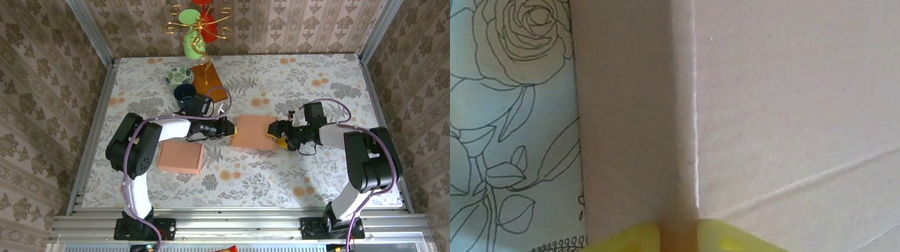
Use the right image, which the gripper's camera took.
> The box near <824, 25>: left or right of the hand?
right
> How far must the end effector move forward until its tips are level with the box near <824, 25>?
approx. 27mm
